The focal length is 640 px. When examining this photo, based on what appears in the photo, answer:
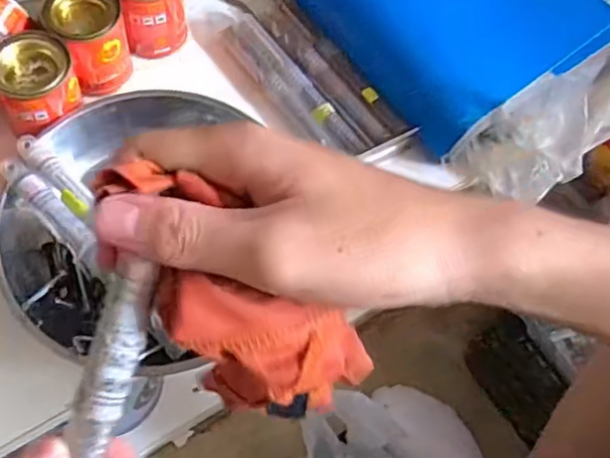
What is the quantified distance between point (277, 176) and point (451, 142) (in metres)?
0.294

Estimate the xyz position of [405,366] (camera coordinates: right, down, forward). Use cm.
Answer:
(12.3, 16.8, 79.4)

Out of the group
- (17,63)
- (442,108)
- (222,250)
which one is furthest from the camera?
(442,108)

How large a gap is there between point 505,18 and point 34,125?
1.185 ft

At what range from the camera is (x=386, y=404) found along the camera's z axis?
74.3cm

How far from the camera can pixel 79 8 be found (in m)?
0.453

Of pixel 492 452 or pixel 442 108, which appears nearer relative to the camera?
pixel 442 108

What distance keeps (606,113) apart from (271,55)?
10.97 inches

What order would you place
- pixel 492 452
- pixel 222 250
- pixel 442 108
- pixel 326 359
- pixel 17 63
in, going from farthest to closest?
pixel 492 452, pixel 442 108, pixel 17 63, pixel 326 359, pixel 222 250

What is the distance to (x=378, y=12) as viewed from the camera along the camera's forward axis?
19.73 inches

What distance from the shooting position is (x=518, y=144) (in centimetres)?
47.6

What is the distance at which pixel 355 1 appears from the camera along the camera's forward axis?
507mm

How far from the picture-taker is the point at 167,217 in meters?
0.208

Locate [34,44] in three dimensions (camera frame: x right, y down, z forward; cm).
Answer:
(-18.6, -12.7, 42.9)

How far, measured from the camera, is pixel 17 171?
1.378ft

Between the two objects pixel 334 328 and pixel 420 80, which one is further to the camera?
pixel 420 80

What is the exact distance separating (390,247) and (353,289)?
0.019m

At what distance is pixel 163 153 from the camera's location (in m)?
0.225

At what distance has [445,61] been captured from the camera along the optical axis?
48.3cm

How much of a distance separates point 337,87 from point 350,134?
4.9 cm

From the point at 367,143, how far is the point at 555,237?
0.276 m

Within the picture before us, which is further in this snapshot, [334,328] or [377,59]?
[377,59]

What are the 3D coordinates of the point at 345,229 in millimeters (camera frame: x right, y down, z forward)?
(13, 0, 206)
